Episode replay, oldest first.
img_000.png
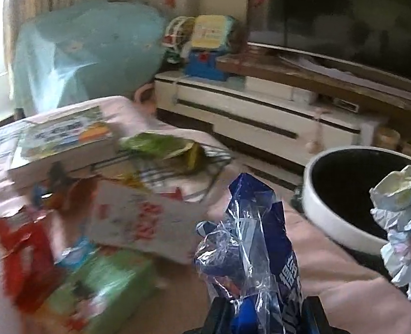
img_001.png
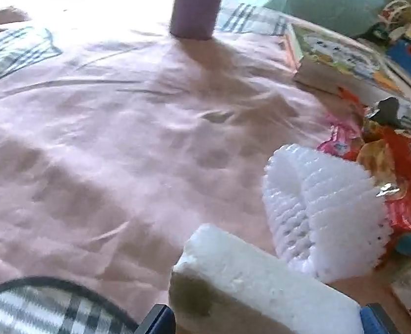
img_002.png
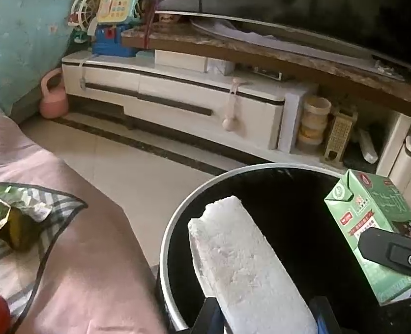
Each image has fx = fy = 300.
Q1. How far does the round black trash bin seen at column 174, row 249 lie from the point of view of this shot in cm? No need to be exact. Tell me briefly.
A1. I'd say 20 centimeters.

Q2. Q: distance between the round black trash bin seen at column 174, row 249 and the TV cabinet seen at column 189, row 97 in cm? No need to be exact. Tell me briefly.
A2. I'd say 95 centimeters.

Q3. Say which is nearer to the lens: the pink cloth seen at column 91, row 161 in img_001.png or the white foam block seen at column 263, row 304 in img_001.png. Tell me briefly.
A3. The white foam block is nearer.

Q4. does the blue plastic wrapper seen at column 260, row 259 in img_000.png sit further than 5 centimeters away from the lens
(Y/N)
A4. Y

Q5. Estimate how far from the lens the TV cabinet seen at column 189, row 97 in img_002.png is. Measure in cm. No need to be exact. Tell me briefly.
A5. I'd say 110 centimeters.

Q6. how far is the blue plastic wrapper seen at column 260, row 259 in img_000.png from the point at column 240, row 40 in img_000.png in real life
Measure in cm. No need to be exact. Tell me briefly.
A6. My estimate is 157 centimeters.

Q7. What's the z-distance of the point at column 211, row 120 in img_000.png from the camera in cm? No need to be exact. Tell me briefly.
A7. The point at column 211, row 120 in img_000.png sits about 150 centimeters away.

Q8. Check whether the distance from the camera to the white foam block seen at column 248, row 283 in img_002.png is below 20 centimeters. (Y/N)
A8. Y

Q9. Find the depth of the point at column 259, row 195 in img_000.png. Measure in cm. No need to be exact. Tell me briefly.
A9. Roughly 13 centimeters.

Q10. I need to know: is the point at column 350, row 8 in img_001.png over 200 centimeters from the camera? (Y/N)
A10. N

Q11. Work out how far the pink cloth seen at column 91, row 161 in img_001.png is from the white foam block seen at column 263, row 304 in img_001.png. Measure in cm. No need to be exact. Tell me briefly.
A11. Close to 15 centimeters.

